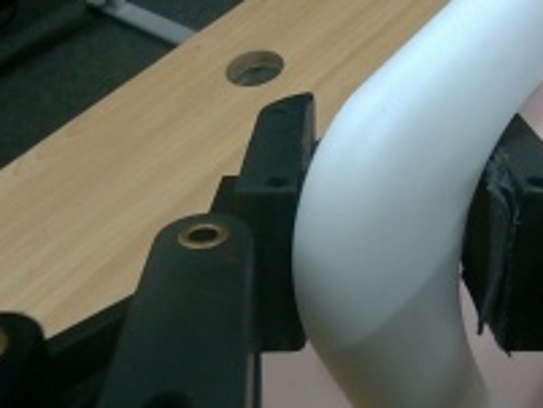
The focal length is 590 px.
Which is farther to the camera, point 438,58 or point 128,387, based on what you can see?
point 438,58

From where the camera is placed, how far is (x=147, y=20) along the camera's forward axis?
1.788 meters

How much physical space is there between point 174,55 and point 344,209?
1.564ft

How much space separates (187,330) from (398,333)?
1.47 inches

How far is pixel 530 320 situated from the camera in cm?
8.5

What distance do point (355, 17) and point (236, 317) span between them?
1.617ft

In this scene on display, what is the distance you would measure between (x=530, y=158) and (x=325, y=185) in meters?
0.032

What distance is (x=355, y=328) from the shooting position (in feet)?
0.284

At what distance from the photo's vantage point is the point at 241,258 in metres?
0.074

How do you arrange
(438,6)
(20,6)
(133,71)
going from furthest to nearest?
(20,6)
(133,71)
(438,6)

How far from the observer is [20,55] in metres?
1.855

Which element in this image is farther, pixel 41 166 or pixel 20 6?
pixel 20 6

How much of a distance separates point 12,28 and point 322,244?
7.026ft

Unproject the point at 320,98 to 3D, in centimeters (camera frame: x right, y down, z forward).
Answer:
(3.9, -8.2, 45.2)

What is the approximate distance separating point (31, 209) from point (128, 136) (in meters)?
0.086

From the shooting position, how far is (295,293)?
3.50 inches

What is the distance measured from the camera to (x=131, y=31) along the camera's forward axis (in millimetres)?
1823

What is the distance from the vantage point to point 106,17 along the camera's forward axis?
1904mm

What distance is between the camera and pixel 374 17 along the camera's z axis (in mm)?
511

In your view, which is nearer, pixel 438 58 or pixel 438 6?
pixel 438 58

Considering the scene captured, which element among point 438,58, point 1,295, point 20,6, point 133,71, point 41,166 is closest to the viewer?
point 438,58

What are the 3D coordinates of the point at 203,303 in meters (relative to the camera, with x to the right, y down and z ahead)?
(-0.007, 0.011, 0.067)

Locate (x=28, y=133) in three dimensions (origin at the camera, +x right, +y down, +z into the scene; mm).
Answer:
(-621, -185, 1594)
